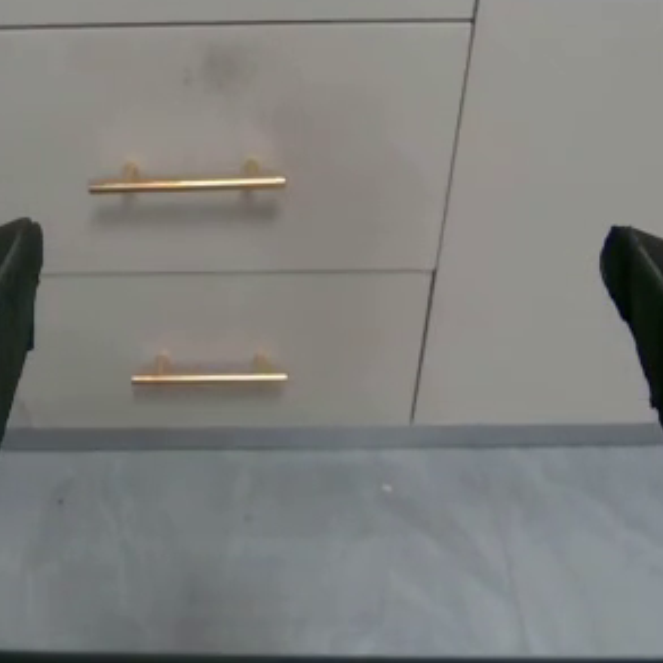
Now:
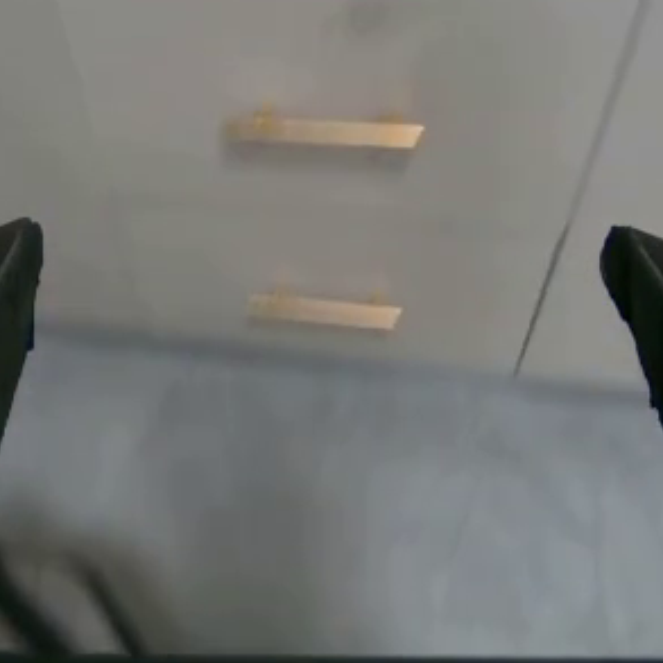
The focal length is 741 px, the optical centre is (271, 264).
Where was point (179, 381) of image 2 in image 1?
[67, 480]
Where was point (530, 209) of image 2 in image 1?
[398, 248]
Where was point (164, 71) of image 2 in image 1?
[20, 139]
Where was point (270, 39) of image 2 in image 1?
[125, 97]
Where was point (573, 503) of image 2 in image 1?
[485, 547]
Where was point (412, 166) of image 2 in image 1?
[283, 213]
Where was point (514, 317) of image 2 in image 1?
[401, 364]
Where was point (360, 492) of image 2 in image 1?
[271, 569]
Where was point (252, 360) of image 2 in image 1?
[144, 448]
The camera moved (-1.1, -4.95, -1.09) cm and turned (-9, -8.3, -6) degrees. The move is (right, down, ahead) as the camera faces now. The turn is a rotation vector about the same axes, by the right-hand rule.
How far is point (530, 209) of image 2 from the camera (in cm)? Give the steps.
Same point in image 1: (398, 248)
Lens distortion: small
Without the rotation = (398, 248) rotated by (9, 8.3, 6) degrees = (522, 147)
Parallax in y = 147 - 209 = -62 px
Pixels from centre = 147 - 264 = -117 px
Depth = (focal length × move down - pixels from centre × move ahead) / parallax = (741 × (-4.95) - (-117) × (-1.09)) / (-62) = (-3667.95 - 127.53) / (-62) = -3795.48 / (-62) = 61.2 cm
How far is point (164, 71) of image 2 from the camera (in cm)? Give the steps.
Same point in image 1: (20, 139)
Lens distortion: small
Without the rotation = (20, 139) rotated by (9, 8.3, 6) degrees = (147, 1)
Parallax in y = 1 - 71 = -70 px
Pixels from centre = 1 - 264 = -263 px
Depth = (focal length × move down - pixels from centre × move ahead) / parallax = (741 × (-4.95) - (-263) × (-1.09)) / (-70) = (-3667.95 - 286.67) / (-70) = -3954.62 / (-70) = 56.5 cm
